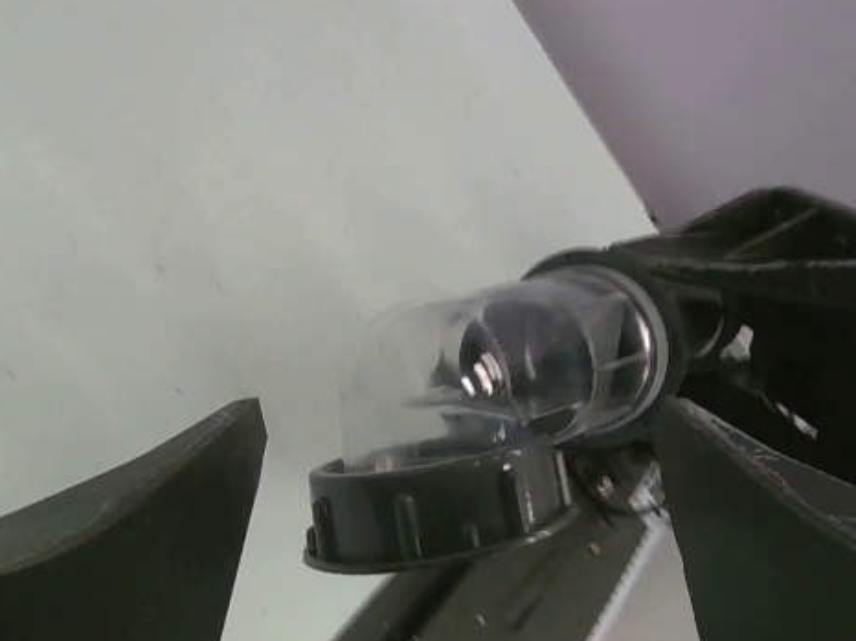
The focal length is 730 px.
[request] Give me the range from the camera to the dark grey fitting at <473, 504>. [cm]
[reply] 15.8 centimetres
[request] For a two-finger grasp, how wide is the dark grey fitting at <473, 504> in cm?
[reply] 2.8 centimetres
